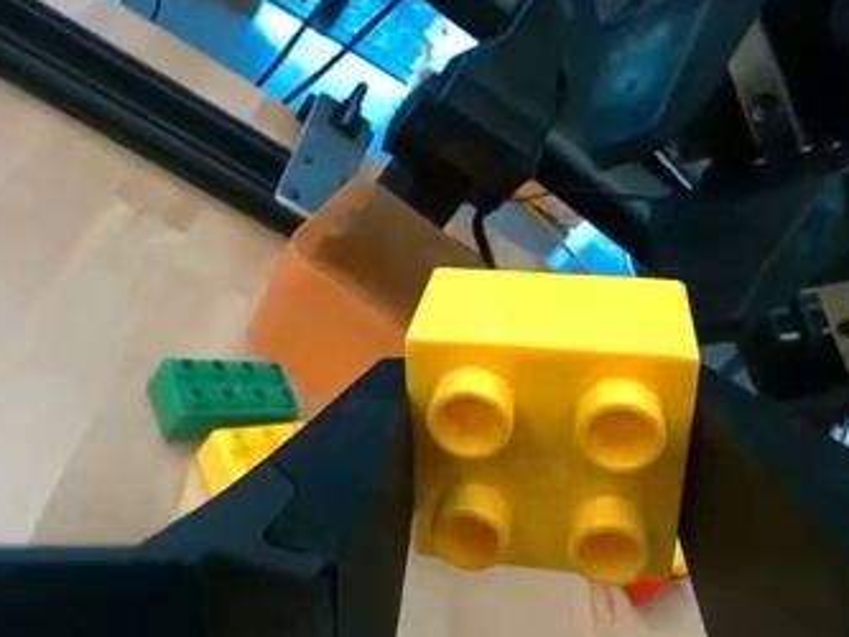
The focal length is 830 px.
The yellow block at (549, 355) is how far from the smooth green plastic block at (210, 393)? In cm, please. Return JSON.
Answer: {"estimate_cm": 31.5}
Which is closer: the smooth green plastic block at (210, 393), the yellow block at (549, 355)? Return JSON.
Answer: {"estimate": "yellow block"}
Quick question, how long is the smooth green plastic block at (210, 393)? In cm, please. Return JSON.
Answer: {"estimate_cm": 6.6}
